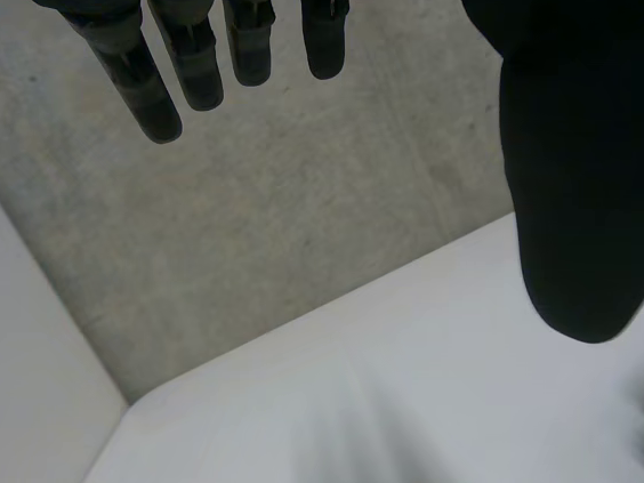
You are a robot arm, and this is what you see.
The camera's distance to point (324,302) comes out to 709 mm.
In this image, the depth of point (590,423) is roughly 271 mm.
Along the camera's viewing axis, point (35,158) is 640 mm out.
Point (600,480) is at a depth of 234 mm.
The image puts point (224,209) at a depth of 674 mm.
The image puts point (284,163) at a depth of 670 mm.
